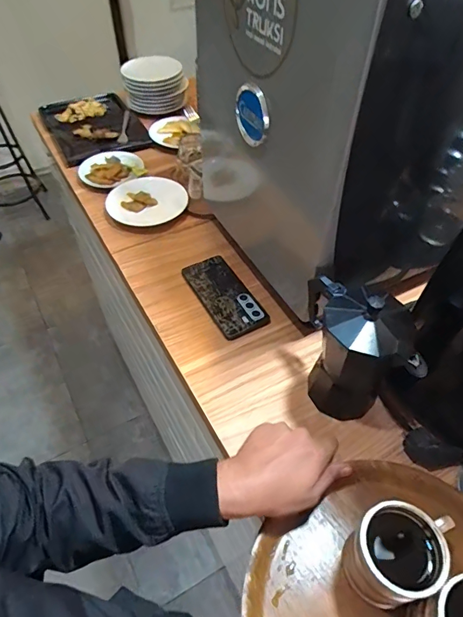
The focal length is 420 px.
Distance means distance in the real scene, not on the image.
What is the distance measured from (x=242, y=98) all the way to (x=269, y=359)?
1.134 ft

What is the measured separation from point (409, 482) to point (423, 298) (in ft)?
0.715

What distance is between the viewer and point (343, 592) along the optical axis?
42.4cm

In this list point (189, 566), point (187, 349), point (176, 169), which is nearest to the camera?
point (187, 349)

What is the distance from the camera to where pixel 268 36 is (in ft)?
1.415

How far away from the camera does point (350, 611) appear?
1.358ft

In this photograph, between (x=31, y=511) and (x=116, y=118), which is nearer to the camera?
(x=31, y=511)

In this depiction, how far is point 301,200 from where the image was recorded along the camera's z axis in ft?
2.434

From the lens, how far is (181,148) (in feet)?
2.807

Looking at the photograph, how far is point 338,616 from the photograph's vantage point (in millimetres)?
411

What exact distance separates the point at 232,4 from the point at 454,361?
0.490m

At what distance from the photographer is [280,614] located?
16.21 inches

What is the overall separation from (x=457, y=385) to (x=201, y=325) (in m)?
0.354

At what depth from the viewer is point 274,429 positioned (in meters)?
0.463

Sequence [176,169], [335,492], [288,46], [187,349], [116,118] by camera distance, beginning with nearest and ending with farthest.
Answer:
[288,46] < [335,492] < [187,349] < [176,169] < [116,118]

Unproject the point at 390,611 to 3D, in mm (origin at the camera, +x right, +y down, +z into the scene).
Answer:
(156, 298, 414)

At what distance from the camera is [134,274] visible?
722 mm

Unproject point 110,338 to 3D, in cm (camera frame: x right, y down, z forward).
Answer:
(-52.8, 13.1, 184.3)

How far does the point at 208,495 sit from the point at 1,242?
2.161 metres

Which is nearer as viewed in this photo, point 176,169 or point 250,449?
point 250,449

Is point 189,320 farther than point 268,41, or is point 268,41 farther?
point 189,320

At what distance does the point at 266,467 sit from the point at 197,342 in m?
0.242

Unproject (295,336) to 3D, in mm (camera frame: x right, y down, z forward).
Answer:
(97, 42, 639)
